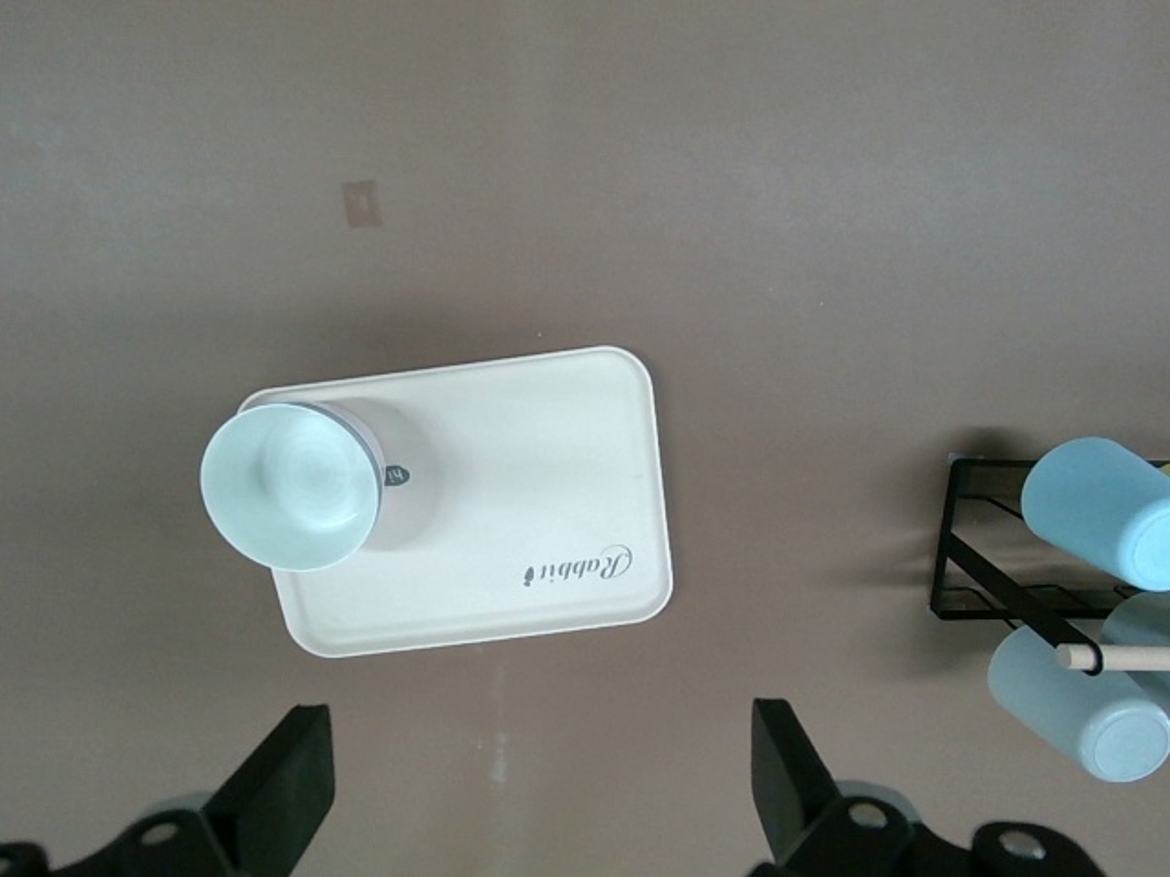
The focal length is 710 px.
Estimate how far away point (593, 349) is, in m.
0.504
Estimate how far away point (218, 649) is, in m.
0.573
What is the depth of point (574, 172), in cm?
47.7
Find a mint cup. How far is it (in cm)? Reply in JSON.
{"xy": [289, 474], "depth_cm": 51.7}
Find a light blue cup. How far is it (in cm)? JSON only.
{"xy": [1094, 501], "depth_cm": 40.8}
